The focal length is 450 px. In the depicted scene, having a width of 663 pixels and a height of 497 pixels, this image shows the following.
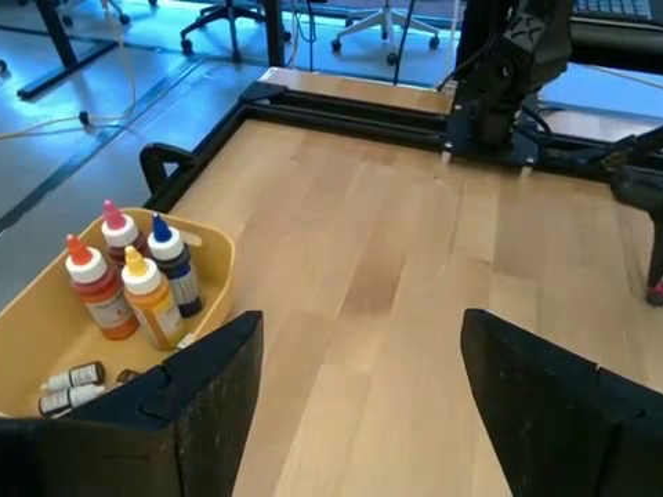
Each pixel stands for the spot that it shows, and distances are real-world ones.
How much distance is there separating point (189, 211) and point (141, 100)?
2.22 metres

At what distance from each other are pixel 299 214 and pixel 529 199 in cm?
29.3

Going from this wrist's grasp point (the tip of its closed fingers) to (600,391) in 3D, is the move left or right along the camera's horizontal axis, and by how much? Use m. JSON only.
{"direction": "right", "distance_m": 0.031}

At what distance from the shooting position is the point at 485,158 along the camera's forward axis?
596 mm

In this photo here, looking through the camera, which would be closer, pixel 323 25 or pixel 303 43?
pixel 303 43

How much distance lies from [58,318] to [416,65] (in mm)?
2705

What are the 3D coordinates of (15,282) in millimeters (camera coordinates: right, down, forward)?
(-1120, 120, 1557)

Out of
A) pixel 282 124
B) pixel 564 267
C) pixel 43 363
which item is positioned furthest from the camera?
pixel 282 124

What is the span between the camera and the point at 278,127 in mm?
676

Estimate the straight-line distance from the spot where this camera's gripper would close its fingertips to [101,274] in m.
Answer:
0.32

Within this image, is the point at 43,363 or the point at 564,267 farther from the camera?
the point at 564,267

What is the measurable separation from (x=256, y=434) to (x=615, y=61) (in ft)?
2.81

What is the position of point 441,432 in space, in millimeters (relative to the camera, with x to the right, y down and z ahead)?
(90, 151, 364)

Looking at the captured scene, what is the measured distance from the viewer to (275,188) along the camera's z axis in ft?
1.89

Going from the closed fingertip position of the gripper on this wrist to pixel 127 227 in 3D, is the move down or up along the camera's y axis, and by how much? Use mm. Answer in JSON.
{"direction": "up", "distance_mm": 39}

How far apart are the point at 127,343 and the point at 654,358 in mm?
491

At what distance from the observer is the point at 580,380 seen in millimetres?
69

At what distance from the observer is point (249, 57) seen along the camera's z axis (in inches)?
110.92

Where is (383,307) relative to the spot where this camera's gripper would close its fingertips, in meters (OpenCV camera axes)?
(0.043, 0.039, 0.340)

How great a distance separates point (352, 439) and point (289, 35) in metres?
2.89

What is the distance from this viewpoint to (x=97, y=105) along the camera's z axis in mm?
2393

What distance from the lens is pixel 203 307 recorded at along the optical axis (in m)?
0.44

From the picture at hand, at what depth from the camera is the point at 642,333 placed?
1.418ft

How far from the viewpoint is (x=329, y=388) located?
390 millimetres

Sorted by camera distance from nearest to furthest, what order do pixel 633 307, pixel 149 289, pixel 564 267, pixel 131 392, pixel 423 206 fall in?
1. pixel 131 392
2. pixel 149 289
3. pixel 633 307
4. pixel 564 267
5. pixel 423 206

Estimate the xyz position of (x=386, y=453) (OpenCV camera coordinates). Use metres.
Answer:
(0.043, 0.163, 0.352)

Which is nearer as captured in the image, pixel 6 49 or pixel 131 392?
pixel 131 392
